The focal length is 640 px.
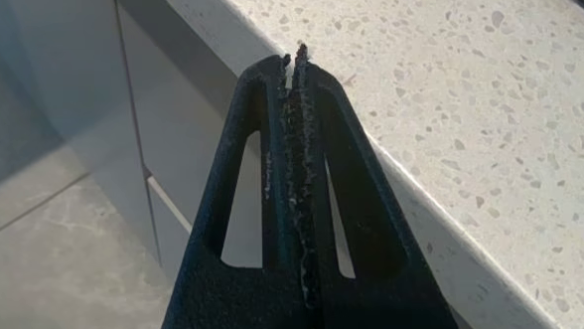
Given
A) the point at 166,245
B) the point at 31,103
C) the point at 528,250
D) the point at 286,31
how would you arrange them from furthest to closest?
the point at 31,103 → the point at 166,245 → the point at 286,31 → the point at 528,250

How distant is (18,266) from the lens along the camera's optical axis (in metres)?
1.00

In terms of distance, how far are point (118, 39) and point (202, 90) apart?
0.382 ft

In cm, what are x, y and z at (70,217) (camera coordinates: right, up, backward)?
(-37.3, -8.8, -104.5)

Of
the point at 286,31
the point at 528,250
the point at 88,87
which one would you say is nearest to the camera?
the point at 528,250

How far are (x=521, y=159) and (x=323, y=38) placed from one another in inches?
3.01

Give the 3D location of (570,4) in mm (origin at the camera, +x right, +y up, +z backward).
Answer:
(104, 60, -246)

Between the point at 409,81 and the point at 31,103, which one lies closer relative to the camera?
the point at 409,81

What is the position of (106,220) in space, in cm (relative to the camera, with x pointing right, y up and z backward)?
(-31.2, -9.3, -105.5)

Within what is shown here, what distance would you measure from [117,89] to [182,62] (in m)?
0.19

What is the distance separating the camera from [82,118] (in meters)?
0.77

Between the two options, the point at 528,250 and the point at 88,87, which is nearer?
the point at 528,250

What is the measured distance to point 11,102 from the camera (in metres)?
1.11

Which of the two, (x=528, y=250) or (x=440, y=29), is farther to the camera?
(x=440, y=29)

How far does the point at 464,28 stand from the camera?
235 mm

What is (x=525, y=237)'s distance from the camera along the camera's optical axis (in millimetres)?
202

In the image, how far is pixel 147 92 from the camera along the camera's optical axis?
0.46 meters

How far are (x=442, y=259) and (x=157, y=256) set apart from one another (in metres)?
0.80

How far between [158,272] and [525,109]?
2.905 ft

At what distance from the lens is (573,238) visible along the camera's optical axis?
20.4cm

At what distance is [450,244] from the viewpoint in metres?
0.21

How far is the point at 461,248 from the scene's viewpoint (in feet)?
0.67

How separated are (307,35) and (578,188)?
100 mm
